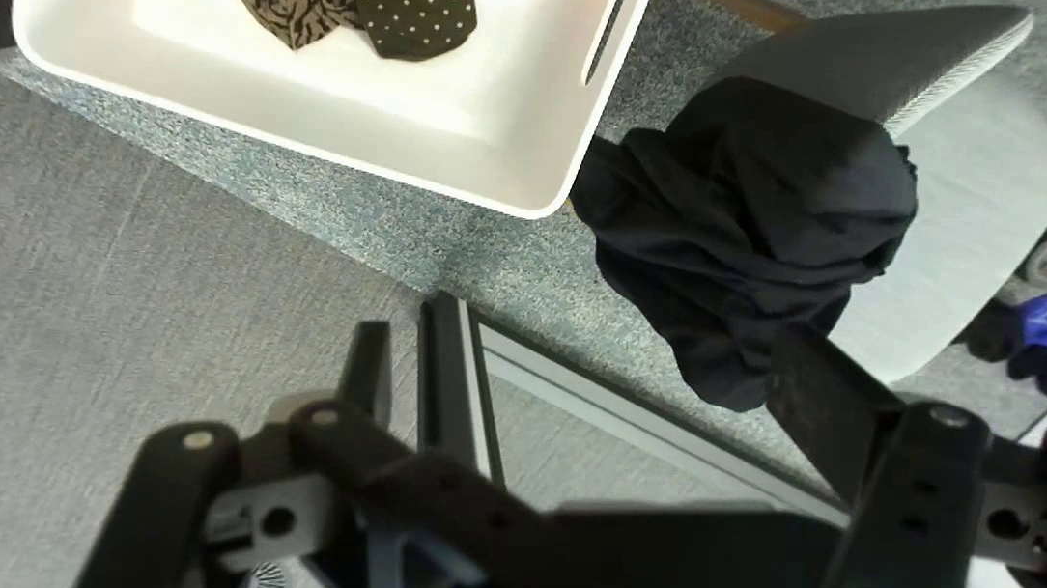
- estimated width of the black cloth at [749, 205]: 8.5 inches
